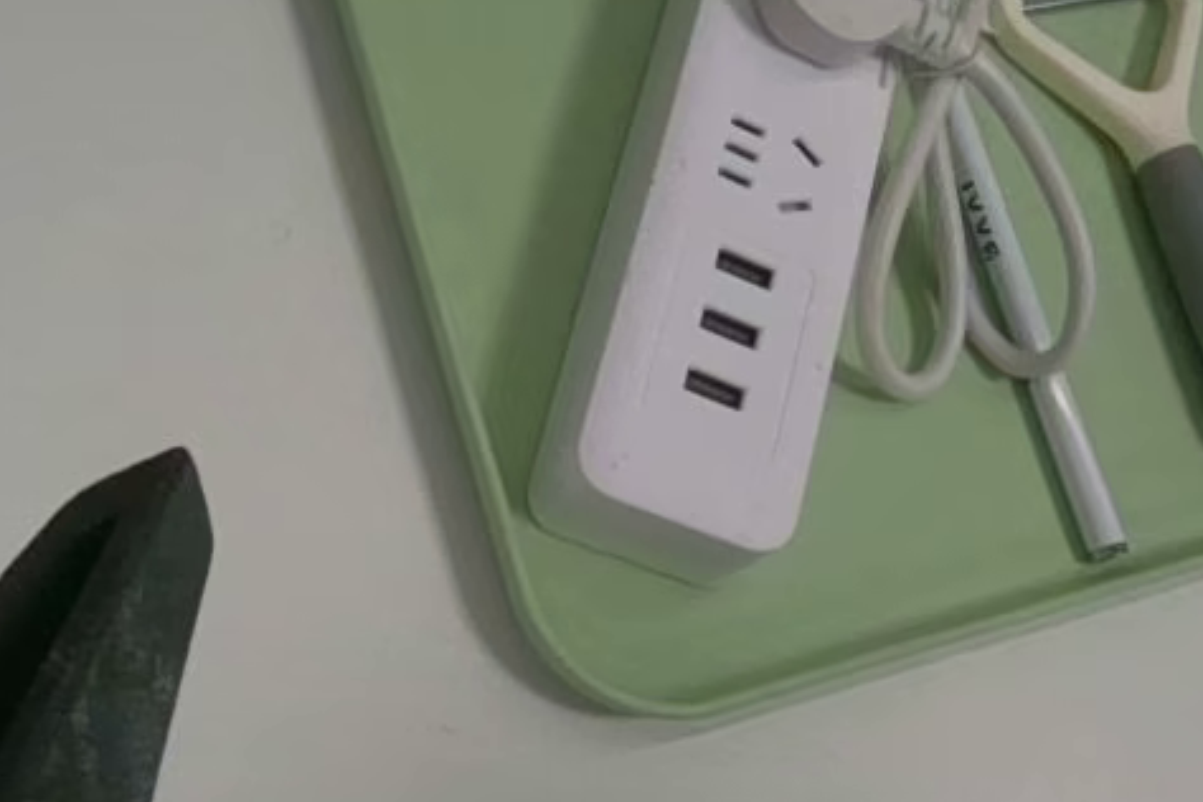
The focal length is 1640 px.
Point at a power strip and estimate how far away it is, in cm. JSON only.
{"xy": [673, 468], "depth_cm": 31.8}
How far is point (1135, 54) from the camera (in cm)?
43.7
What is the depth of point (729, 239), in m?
0.336
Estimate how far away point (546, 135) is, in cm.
36.0
